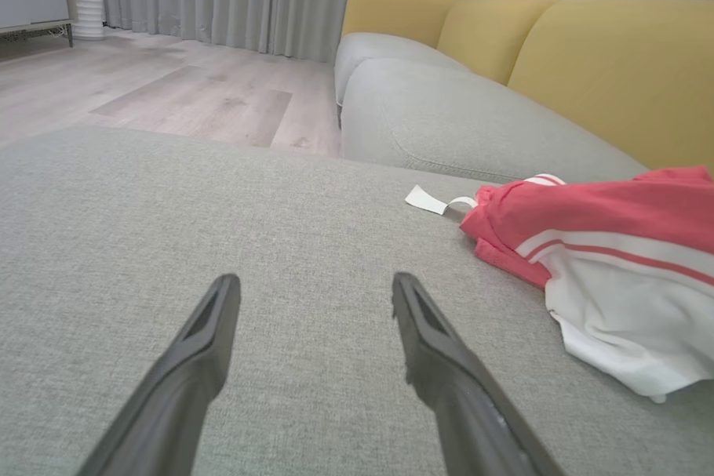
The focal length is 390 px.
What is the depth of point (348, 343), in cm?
19.2
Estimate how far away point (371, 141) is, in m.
0.773
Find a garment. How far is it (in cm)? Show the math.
Location: (643, 268)
Edges: (638, 175), (638, 393)
Size in pixels = 393 - 175 = 218 px
Real size ≈ 11.0 cm
Depth = focal length × real size / size in pixels = 390 × 11.0 / 218 = 19.7 cm
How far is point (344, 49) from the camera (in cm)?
207.6
